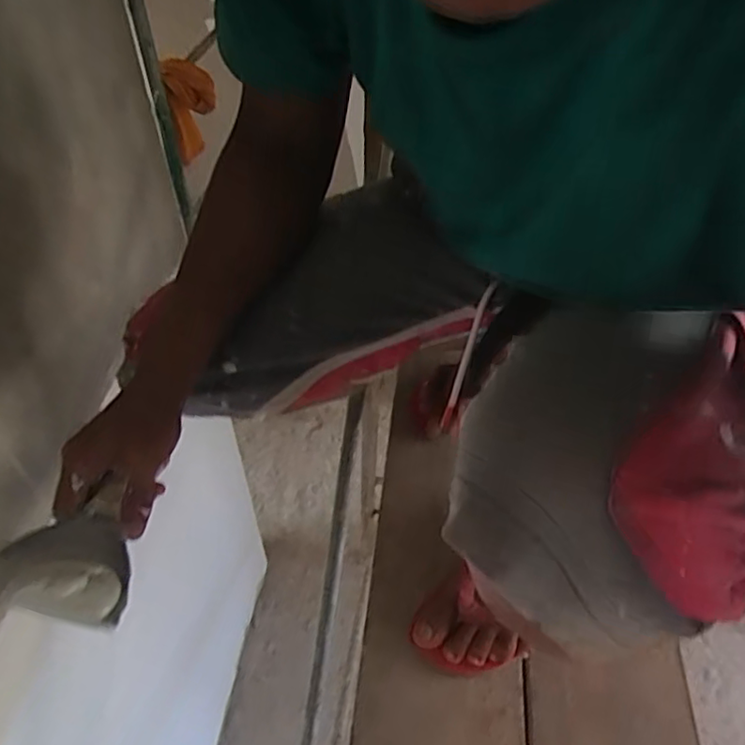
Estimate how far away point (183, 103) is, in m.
1.63
